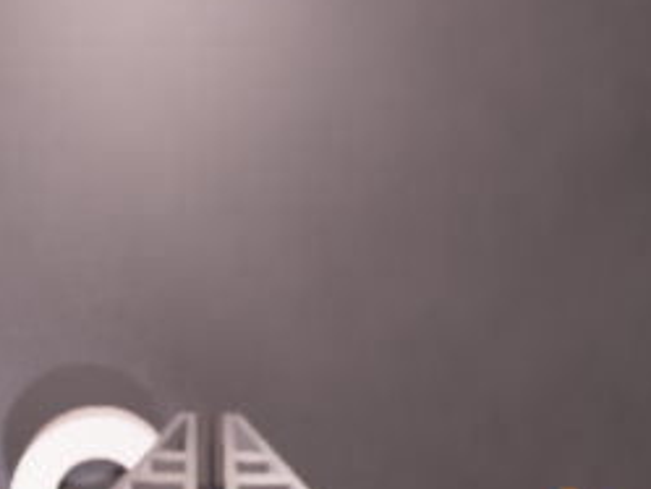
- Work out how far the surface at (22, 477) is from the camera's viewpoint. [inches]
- 8 in
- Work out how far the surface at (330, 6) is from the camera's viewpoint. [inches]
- 10 in
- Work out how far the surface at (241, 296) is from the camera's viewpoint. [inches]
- 10 in
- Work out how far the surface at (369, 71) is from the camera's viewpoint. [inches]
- 11 in
